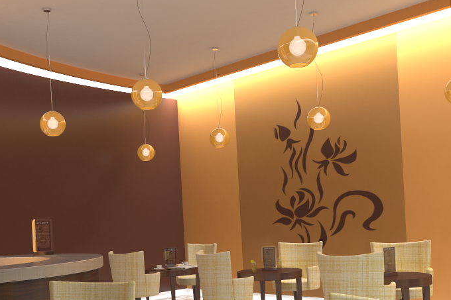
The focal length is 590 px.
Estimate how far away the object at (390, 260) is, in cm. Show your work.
Edge pixels: (389, 247), (390, 272)
Physical size ≈ 28.5 cm
Apparent size = sqrt((390 - 389)^2 + (272 - 247)^2) = 25 px
Distance = focal length * physical size / apparent size = 590 * 28.5 / 25 = 672.6 cm
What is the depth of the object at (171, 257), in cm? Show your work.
Edge pixels: (169, 247), (171, 266)
Physical size ≈ 31.0 cm
Apparent size = sqrt((171 - 169)^2 + (266 - 247)^2) = 19 px
Distance = focal length * physical size / apparent size = 590 * 31.0 / 19 = 962.6 cm
